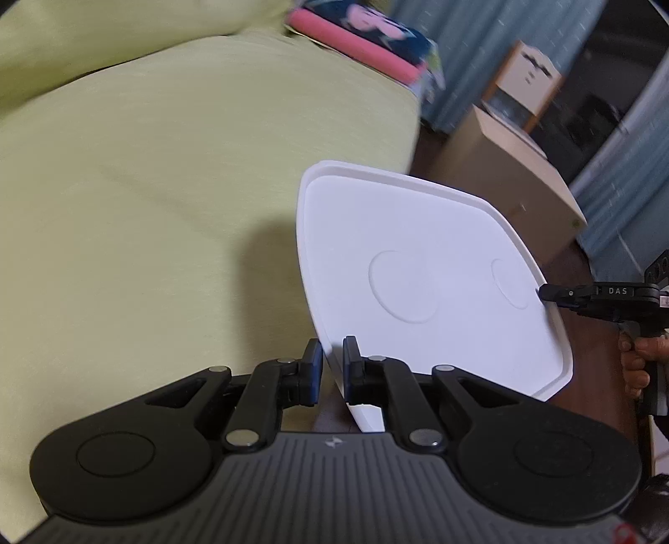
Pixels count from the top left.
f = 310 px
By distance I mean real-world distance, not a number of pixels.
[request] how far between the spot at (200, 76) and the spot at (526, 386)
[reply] about 60.9cm
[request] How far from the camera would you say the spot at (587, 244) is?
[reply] about 177.8cm
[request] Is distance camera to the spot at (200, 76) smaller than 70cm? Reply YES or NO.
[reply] YES
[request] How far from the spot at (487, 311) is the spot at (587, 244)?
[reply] about 234.7cm
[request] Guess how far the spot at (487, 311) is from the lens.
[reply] about 22.9cm
